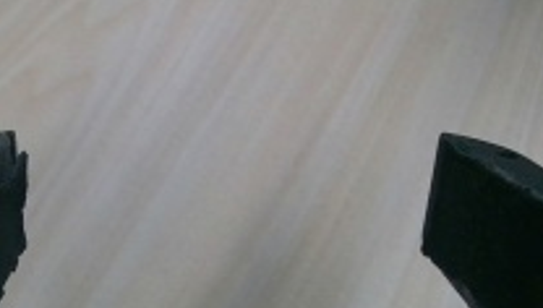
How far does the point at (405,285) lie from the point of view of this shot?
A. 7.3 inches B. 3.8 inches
A. 7.3 inches

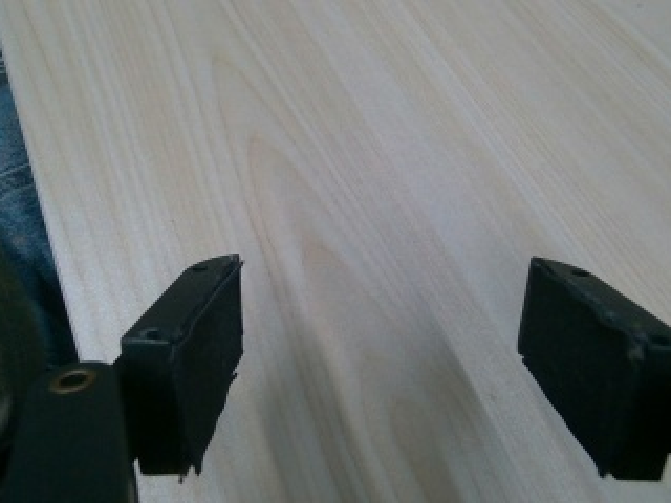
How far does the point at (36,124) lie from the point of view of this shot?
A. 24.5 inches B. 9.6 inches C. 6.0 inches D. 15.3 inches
C. 6.0 inches

